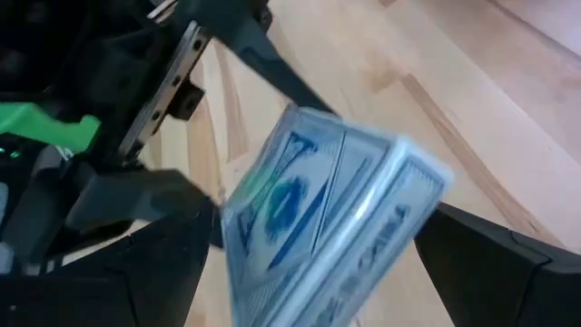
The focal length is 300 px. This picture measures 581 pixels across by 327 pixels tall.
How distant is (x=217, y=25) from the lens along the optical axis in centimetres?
11.7

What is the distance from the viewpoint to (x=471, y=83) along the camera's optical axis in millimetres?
241

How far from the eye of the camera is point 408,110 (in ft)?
0.84

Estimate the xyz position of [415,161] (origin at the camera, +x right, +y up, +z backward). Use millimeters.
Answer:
(26, 0, -61)

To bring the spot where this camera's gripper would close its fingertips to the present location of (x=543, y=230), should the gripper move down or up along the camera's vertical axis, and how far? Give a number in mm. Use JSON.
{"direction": "down", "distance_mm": 24}

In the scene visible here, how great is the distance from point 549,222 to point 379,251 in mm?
188

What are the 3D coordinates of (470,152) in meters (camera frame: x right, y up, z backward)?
(0.136, 0.007, -0.219)

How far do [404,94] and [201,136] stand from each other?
9.56 inches

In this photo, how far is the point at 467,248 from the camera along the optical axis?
0.251ft

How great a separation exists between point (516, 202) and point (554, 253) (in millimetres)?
161

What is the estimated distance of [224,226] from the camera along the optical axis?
0.418 ft

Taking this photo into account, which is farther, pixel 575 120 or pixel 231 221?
pixel 575 120

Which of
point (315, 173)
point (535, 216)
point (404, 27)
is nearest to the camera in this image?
point (315, 173)

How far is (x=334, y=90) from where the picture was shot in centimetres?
30.5

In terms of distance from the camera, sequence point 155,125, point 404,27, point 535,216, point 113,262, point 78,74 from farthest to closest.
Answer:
point 404,27, point 535,216, point 155,125, point 78,74, point 113,262

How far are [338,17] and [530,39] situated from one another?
0.625 ft

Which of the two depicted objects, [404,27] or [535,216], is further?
[404,27]

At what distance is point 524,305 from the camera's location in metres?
0.06

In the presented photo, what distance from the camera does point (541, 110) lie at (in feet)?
0.69

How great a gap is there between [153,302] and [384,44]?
0.30 meters

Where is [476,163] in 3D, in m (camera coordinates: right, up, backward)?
(0.137, -0.002, -0.215)

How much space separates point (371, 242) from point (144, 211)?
0.360 ft

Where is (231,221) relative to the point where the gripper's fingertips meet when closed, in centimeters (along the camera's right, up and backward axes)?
(-3.5, -0.7, -1.5)

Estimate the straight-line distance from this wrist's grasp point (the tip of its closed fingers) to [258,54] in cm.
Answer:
6.8

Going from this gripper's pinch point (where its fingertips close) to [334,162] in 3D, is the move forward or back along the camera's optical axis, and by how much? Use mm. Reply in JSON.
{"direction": "back", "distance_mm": 32}

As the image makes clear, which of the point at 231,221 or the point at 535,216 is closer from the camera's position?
the point at 231,221

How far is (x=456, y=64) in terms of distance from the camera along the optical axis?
25.4cm
